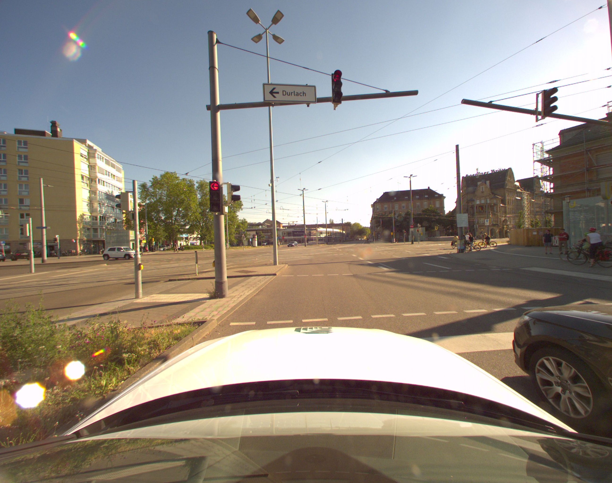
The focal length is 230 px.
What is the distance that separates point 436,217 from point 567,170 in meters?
51.6

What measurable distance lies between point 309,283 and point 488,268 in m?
9.64

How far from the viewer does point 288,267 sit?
13444 millimetres

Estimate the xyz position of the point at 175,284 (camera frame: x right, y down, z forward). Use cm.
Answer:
(-532, 171, 901)

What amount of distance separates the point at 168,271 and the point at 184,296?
26.1 feet

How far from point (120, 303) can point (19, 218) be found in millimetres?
61288

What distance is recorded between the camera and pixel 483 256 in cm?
1723

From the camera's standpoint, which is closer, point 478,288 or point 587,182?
point 478,288

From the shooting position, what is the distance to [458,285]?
7611 millimetres

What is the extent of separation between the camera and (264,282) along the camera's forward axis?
8.39 meters

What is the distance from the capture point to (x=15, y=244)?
4255 centimetres

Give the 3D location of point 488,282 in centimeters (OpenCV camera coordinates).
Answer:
(626, 148, 804)

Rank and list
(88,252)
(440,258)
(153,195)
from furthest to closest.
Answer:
(153,195) → (88,252) → (440,258)

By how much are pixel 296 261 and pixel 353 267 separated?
4.99m

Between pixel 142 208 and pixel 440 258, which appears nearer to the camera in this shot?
pixel 440 258

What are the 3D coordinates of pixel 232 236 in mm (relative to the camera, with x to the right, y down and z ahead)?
(-24376, -1257, 71529)

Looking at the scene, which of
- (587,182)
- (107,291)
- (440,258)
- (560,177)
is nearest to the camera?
(107,291)

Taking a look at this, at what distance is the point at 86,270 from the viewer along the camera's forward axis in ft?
51.4

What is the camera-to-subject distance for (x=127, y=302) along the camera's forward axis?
6.39m

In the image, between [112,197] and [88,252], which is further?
[112,197]

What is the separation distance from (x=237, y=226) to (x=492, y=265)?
68521mm

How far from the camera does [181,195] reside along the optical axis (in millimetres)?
53016

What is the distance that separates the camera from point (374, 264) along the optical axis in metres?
14.4
